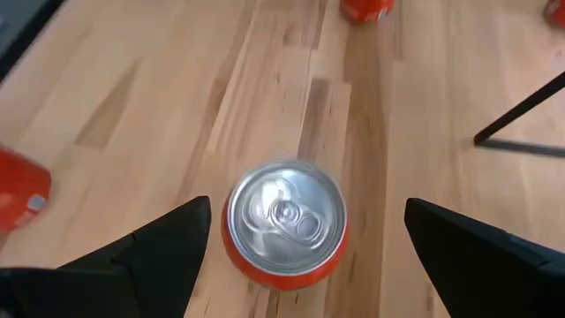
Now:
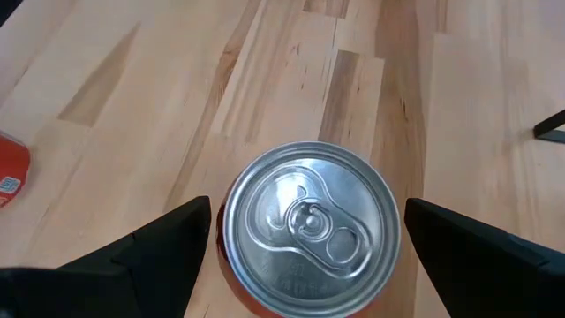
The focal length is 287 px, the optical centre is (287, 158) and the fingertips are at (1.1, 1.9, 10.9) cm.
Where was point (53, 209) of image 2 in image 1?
[72, 222]
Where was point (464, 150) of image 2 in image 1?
[419, 157]
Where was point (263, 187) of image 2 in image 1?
[254, 191]
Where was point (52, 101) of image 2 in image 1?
[68, 128]
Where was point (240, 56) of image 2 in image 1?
[229, 86]
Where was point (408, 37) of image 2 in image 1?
[371, 64]
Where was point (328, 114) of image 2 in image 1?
[306, 132]
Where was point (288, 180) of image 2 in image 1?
[271, 186]
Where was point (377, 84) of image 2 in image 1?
[346, 105]
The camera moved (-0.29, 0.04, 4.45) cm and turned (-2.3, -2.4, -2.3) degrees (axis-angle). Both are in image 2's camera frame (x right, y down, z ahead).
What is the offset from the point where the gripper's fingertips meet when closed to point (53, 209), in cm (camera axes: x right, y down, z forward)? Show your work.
Same point in image 1: (72, 222)
Lens distortion: small
Without the rotation = (72, 222) rotated by (2.3, 2.4, 2.3) degrees = (90, 200)
Shift in x = 90 − 53 = 37 px
Pixels from centre = 90 − 287 = -197 px
Depth = (focal length × move right − pixels from centre × move ahead) / shift = (287 × (-0.29) − (-197) × 4.45) / 37 = (-83.23 − (-876.65)) / 37 = 793.42 / 37 = 21.4 cm
Right of the camera ≈ -17.7 cm
Down from the camera ≈ 3.9 cm
From the fingertips = (right, down, depth) − fingertips = (-17.7, 3.9, 21.4) − (1.1, 1.9, 10.9) = (-18.8, 2.0, 10.5) cm
Between the fingers? no
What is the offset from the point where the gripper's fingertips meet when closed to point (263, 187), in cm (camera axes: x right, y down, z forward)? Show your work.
Same point in image 1: (254, 191)
Lens distortion: small
Without the rotation = (254, 191) rotated by (2.3, 2.4, 2.3) degrees = (265, 178)
Shift in y = 178 − 187 = -9 px, too small to triangulate
Estimated depth ≈ 8.9 cm
Right of the camera = (x − centre x) × depth / focal length = (263 − 287) × 8.9 / 287 = -0.7 cm
Down from the camera = (y − centre y) × depth / focal length = (187 − 158) × 8.9 / 287 = 0.9 cm
From the fingertips = (right, down, depth) − fingertips = (-0.7, 0.9, 8.9) − (1.1, 1.9, 10.9) = (-1.8, -1.0, -2.0) cm
Between the fingers? maybe
